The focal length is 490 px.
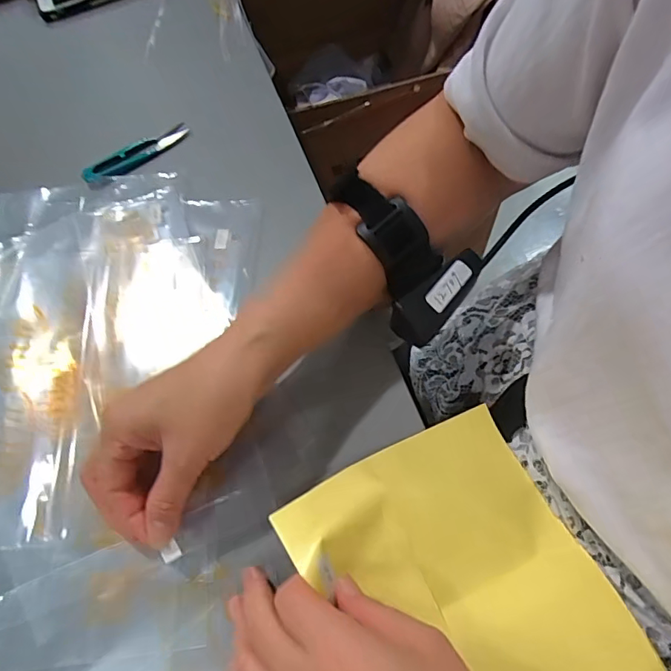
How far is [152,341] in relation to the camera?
0.378m

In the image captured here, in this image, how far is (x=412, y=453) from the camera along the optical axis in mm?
316

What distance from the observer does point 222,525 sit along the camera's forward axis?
314mm

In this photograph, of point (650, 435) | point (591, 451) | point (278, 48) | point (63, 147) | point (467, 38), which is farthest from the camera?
point (278, 48)

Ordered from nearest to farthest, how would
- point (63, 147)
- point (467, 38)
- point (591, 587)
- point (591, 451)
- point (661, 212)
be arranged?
point (661, 212)
point (591, 451)
point (591, 587)
point (63, 147)
point (467, 38)

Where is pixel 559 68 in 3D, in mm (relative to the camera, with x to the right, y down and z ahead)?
(111, -133, 242)

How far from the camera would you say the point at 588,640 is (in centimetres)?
27.8

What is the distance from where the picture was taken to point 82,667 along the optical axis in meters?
0.282

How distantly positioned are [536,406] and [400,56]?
3.125 feet

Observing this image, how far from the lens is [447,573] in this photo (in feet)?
0.941

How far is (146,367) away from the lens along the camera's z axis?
1.225 ft

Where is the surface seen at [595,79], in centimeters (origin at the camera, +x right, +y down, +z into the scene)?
(12.6, -12.4, 23.6)

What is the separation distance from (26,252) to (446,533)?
38.9cm

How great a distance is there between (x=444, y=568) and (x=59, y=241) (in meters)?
0.384

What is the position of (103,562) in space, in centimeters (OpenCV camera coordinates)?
(-14.6, 14.4, 30.8)

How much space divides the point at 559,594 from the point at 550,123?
271 millimetres

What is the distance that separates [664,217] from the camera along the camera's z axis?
0.178m

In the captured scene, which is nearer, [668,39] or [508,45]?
[668,39]

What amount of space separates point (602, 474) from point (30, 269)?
0.436 m

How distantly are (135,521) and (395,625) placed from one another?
159 mm

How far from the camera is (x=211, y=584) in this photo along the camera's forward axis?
0.300 meters

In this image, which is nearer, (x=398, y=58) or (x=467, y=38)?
(x=467, y=38)

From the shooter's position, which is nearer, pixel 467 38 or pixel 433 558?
pixel 433 558
